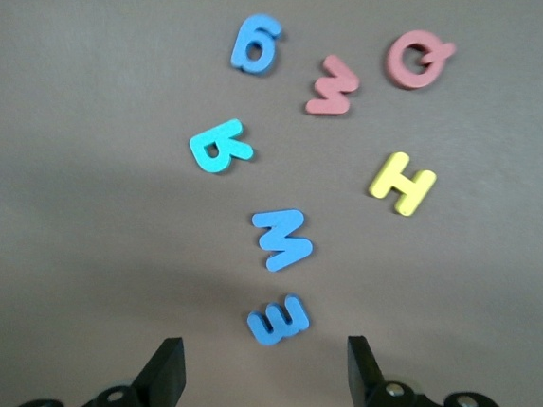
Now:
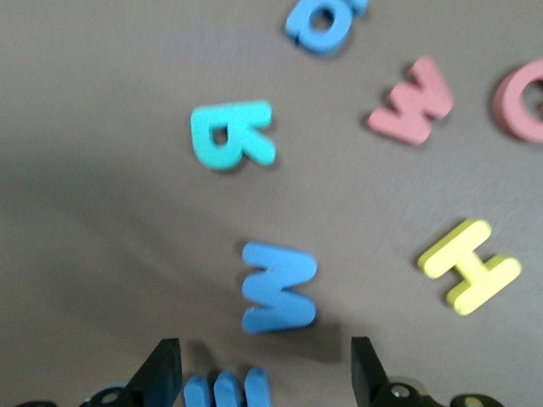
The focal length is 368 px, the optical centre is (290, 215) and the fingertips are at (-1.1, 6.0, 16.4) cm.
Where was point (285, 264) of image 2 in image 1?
[282, 220]
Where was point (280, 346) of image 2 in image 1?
[298, 273]
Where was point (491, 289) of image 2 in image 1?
[421, 193]
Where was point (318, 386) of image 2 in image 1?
[331, 292]
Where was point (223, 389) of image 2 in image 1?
[272, 312]
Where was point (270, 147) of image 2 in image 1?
[248, 146]
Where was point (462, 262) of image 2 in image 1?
[396, 182]
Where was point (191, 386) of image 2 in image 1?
[251, 317]
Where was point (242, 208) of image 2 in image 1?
[242, 193]
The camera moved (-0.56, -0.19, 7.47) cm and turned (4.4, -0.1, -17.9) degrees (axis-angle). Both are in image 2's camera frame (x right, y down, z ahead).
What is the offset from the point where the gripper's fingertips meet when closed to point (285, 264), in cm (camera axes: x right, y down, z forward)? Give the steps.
In image 1: (282, 220)
Lens distortion: small, but the point shifts too little to triangulate reliably
Depth by eye ≈ 15.5 cm
Right of the camera = (x − centre x) × depth ÷ focal length = (285 − 290) × 15.5 ÷ 368 = -0.2 cm
Down from the camera = (y − centre y) × depth ÷ focal length = (264 − 215) × 15.5 ÷ 368 = 2.1 cm
From the fingertips = (right, down, depth) − fingertips = (-0.2, 2.1, 15.5) − (-1.1, 6.0, 16.4) = (0.9, -3.9, -0.9) cm
Between the fingers? no
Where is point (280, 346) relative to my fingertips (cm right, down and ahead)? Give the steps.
In image 1: (298, 273)
Lens distortion: small
Without the rotation = (298, 273) rotated by (-4.4, 0.1, 17.9) degrees = (276, 302)
Shift in y = 302 − 346 = -44 px
Pixels from centre = 302 − 215 = 87 px
Depth = (focal length × move down − pixels from centre × move ahead) ÷ shift = (368 × (-0.19) − 87 × 7.47) ÷ (-44) = (-69.92 − 649.89) ÷ (-44) = -719.81 ÷ (-44) = 16.4 cm
Right of the camera = (x − centre x) × depth ÷ focal length = (280 − 290) × 16.4 ÷ 368 = -0.4 cm
Down from the camera = (y − centre y) × depth ÷ focal length = (346 − 215) × 16.4 ÷ 368 = 5.8 cm
From the fingertips = (right, down, depth) − fingertips = (-0.4, 5.8, 16.4) − (-1.1, 6.0, 16.4) = (0.7, -0.2, 0.0) cm
Between the fingers? yes
